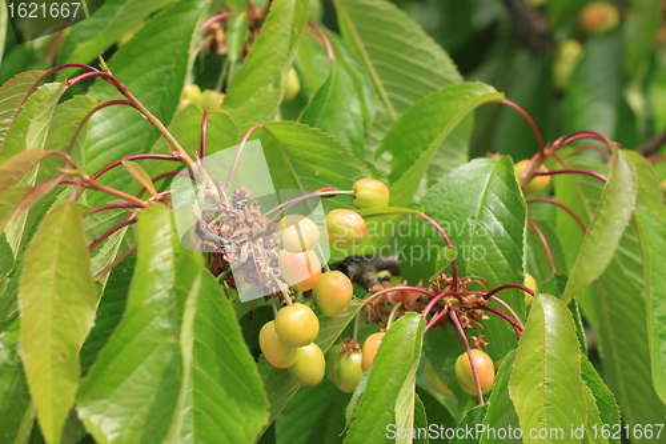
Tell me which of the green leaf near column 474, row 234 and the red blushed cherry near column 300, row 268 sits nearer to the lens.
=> the red blushed cherry
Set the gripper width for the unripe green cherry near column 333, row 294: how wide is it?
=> approximately 16 mm
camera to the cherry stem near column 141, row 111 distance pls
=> approximately 302 mm
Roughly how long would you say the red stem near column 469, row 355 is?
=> approximately 35 mm
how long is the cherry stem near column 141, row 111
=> approximately 49 mm
